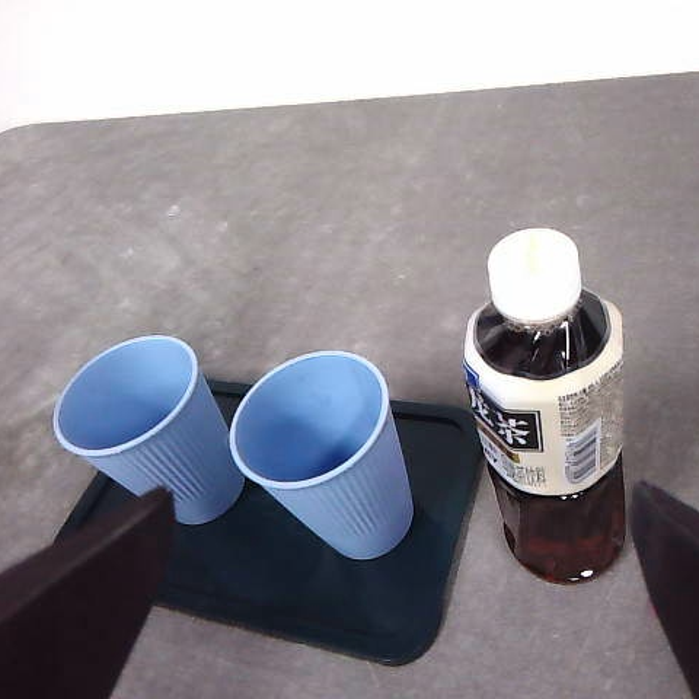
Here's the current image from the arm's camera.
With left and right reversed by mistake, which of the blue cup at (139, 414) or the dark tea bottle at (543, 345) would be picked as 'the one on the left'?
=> The dark tea bottle.
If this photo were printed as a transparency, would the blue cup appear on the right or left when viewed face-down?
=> Right.
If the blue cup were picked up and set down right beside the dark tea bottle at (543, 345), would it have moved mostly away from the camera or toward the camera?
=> Toward the camera.
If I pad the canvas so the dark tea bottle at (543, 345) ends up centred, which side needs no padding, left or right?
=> Left.
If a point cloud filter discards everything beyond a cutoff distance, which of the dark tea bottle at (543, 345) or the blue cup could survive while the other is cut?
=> The dark tea bottle.
